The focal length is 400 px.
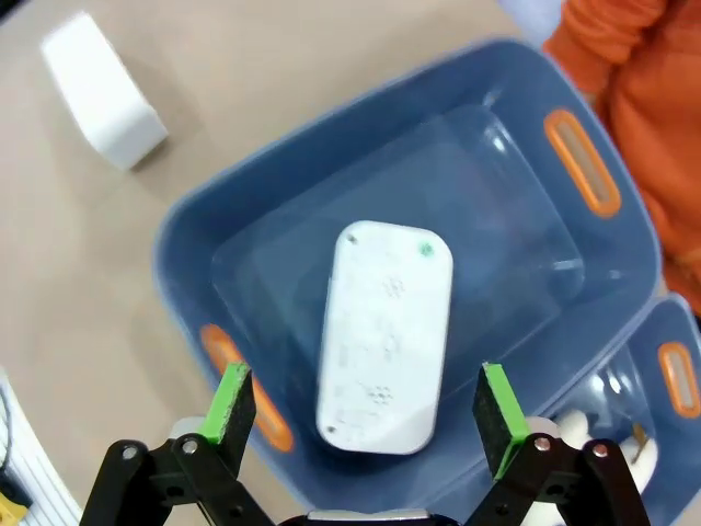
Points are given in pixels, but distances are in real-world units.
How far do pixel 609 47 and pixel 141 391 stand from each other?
51.6 cm

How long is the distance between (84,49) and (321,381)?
29.2 centimetres

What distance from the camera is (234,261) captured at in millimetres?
275

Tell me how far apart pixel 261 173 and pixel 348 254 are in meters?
0.068

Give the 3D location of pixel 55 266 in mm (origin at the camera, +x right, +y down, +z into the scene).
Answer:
(-249, -4, 269)

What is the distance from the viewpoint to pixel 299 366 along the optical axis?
0.274 m

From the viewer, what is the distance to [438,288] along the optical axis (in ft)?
0.762

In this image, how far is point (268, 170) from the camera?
21.5 centimetres

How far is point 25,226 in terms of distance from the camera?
0.268m

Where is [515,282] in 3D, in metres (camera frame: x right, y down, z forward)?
(0.129, 0.009, 0.294)

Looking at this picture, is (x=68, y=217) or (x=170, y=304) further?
(x=68, y=217)

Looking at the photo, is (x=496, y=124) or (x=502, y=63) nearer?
(x=502, y=63)

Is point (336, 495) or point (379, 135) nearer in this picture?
point (336, 495)

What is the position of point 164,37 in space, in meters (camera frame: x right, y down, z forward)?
(-0.171, -0.213, 0.291)

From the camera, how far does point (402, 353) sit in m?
0.227

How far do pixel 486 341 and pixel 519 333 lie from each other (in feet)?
0.096

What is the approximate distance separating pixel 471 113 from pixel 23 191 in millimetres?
404

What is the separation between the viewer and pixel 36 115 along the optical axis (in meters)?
0.275

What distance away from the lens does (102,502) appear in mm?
67

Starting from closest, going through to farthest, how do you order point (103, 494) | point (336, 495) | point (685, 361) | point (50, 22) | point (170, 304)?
point (103, 494)
point (170, 304)
point (336, 495)
point (685, 361)
point (50, 22)

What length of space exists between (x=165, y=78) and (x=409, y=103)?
211 mm

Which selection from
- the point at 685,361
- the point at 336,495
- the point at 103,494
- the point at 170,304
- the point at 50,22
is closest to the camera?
the point at 103,494

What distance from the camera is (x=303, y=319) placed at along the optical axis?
27.8cm
